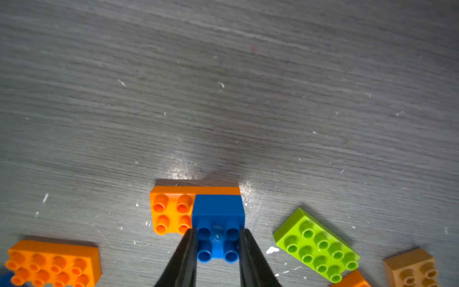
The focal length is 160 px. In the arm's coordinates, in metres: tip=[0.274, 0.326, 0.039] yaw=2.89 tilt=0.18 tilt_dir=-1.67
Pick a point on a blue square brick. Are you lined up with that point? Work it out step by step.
Blue square brick: pixel (218, 211)
Going straight down, the gripper lands at: (224, 236)
Error right in the image: about -0.003 m
Error up in the image: about 0.013 m
Image right, in the arm's axes = (cos(yaw), sin(yaw)) = (cos(2.89), sin(2.89)) = (-0.969, 0.249)
Image up, in the arm's axes = (-sin(yaw), cos(yaw)) = (-0.249, -0.969)
Move = error right * image right + error up * image up = -0.003 * (-0.969, 0.249) + 0.013 * (-0.249, -0.969) = (0.000, -0.013) m
New position = tip + move = (0.274, 0.326) + (0.000, -0.013) = (0.274, 0.313) m
Length of the move = sqrt(0.000^2 + (-0.013)^2) = 0.013 m
Lined up (within 0.02 m)? 0.013 < 0.02, so yes
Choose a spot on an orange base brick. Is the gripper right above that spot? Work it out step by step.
Orange base brick: pixel (171, 213)
Going straight down, the gripper lands at: (224, 236)
Error right in the image: about -0.036 m
Error up in the image: about 0.000 m
Image right, in the arm's axes = (cos(yaw), sin(yaw)) = (cos(2.89), sin(2.89)) = (-0.969, 0.249)
Image up, in the arm's axes = (-sin(yaw), cos(yaw)) = (-0.249, -0.969)
Move = error right * image right + error up * image up = -0.036 * (-0.969, 0.249) + 0.000 * (-0.249, -0.969) = (0.035, -0.009) m
New position = tip + move = (0.274, 0.326) + (0.035, -0.009) = (0.309, 0.317) m
Length of the move = sqrt(0.035^2 + (-0.009)^2) = 0.036 m
Lined up (within 0.02 m)? 0.036 >= 0.02, so no
